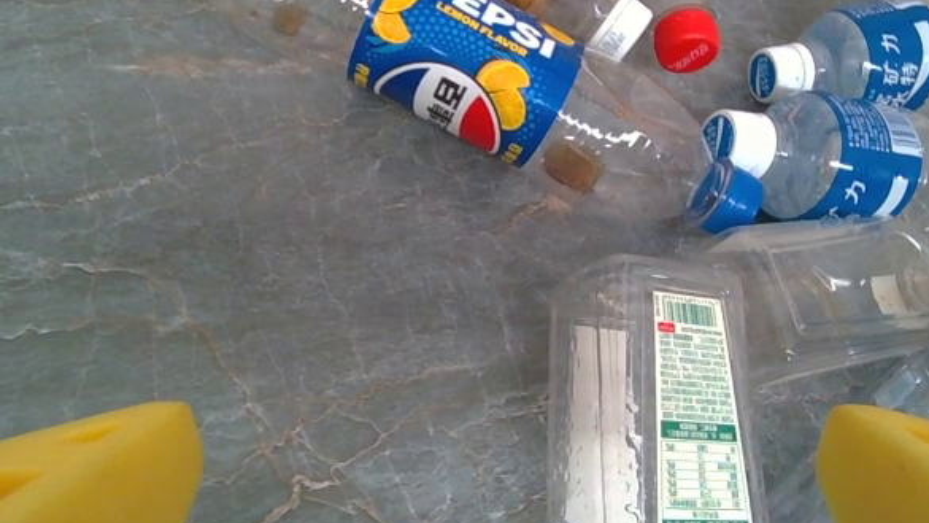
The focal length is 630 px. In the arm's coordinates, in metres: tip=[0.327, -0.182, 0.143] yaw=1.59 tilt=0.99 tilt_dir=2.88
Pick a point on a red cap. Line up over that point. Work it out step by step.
Red cap: at (686, 35)
Where the gripper would land: (360, 484)
Offset right in the picture: about 0.124 m
Offset up in the picture: about 0.191 m
Picture right, in the arm's axes = (cos(yaw), sin(yaw)) = (cos(1.59), sin(1.59)) = (-0.019, 1.000)
Picture up, in the arm's axes = (-sin(yaw), cos(yaw)) = (-1.000, -0.019)
Move = offset right * picture right + offset up * picture up = 0.124 * (-0.019, 1.000) + 0.191 * (-1.000, -0.019) = (-0.193, 0.120) m
Target = tip + move = (0.327, -0.182) + (-0.193, 0.120) = (0.134, -0.062) m
Distance to move = sqrt((-0.193)^2 + 0.120^2) = 0.227 m
Lined up already (within 0.02 m)? 0.227 >= 0.02, so no
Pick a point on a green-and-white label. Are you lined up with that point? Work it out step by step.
Green-and-white label: at (704, 511)
Where the gripper would land: (360, 484)
Offset right in the picture: about 0.088 m
Offset up in the picture: about -0.009 m
Picture right, in the arm's axes = (cos(yaw), sin(yaw)) = (cos(1.59), sin(1.59)) = (-0.019, 1.000)
Picture up, in the arm's axes = (-sin(yaw), cos(yaw)) = (-1.000, -0.019)
Move = offset right * picture right + offset up * picture up = 0.088 * (-0.019, 1.000) + (-0.009) * (-1.000, -0.019) = (0.007, 0.088) m
Target = tip + move = (0.327, -0.182) + (0.007, 0.088) = (0.334, -0.094) m
Distance to move = sqrt(0.007^2 + 0.088^2) = 0.088 m
Lined up (within 0.02 m)? 0.088 >= 0.02, so no
